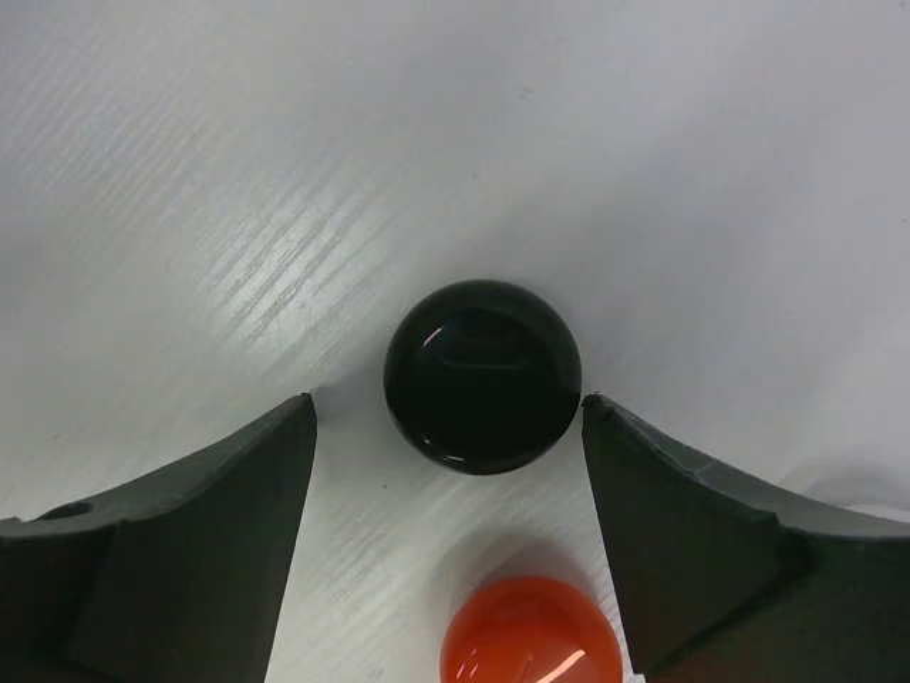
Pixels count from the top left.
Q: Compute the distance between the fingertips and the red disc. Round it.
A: It's 0.06 m.
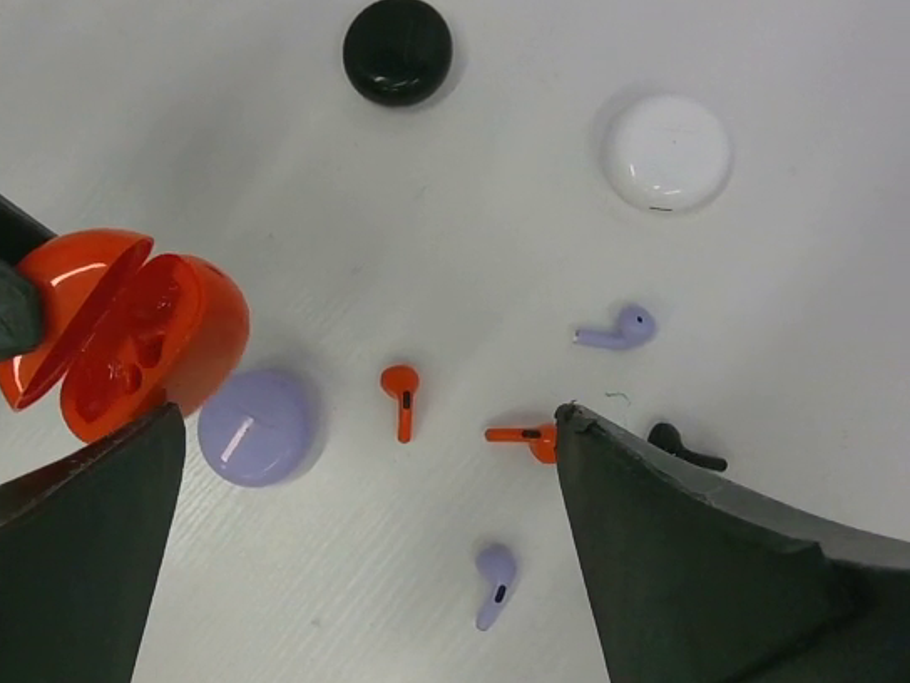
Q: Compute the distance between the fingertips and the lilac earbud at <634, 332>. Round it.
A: It's 0.16 m.
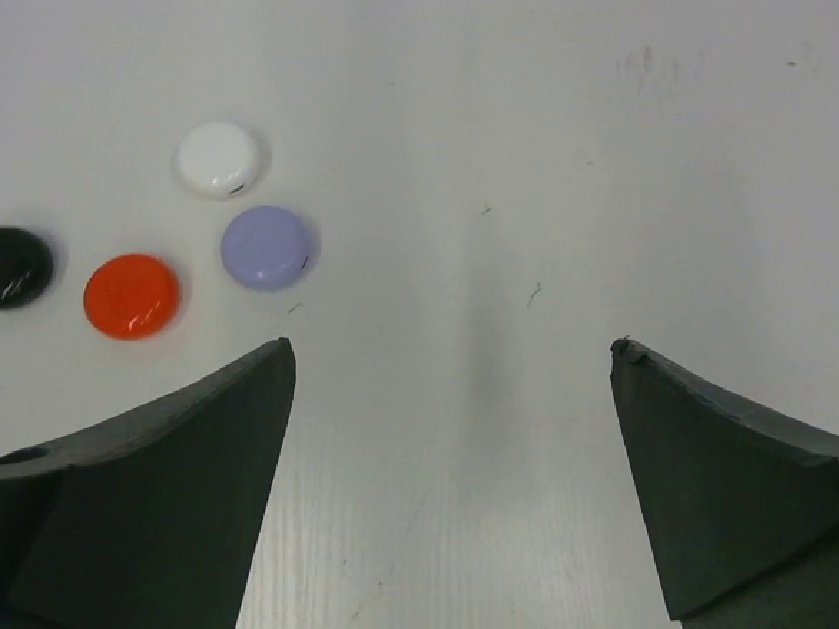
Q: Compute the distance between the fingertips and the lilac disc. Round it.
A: It's 0.19 m.
